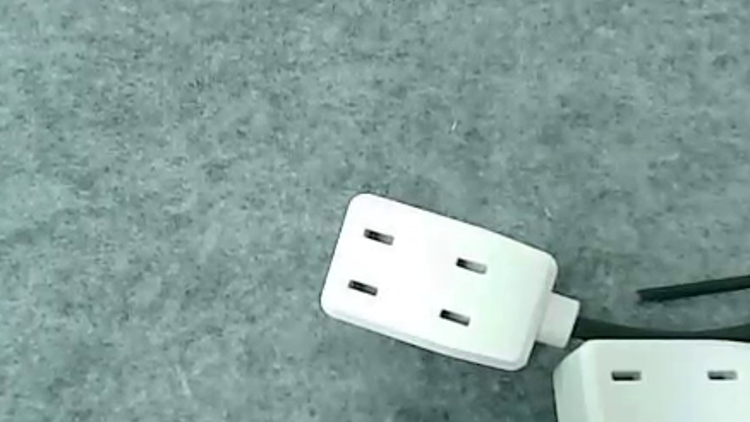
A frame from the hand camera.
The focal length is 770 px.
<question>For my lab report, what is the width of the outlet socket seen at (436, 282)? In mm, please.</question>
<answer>Close to 29 mm.</answer>
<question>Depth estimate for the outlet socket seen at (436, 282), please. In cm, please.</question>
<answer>Estimated at 17.1 cm.</answer>
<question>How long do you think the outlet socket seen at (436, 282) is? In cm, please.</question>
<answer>around 5.7 cm</answer>
